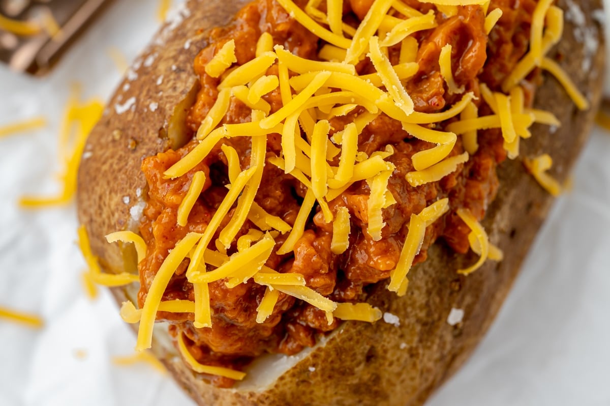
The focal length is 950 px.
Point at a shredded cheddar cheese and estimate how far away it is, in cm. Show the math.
Location: (161, 289)
Endpoints: (135, 348), (189, 232)
Size in the image = √((189 − 135)² + (348 − 232)²) = 128 px
True size ≈ 2.5 cm
Depth = focal length × true size / size in the image = 950 × 2.5 / 128 = 18.6 cm
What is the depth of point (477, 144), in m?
0.211
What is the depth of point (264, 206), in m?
0.196
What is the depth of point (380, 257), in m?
0.189
